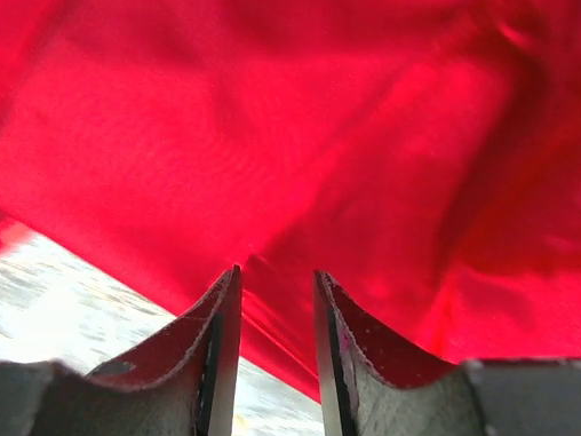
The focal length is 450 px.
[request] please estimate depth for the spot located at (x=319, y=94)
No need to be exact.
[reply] 15 centimeters
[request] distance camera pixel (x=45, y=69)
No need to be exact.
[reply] 15 centimeters
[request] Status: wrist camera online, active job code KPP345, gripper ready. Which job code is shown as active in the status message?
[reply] The active job code is KPP345.
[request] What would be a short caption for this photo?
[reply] Gripper over red fabric
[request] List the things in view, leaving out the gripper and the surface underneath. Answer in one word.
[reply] Cloth
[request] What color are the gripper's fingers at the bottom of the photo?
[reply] The gripper's fingers are black.
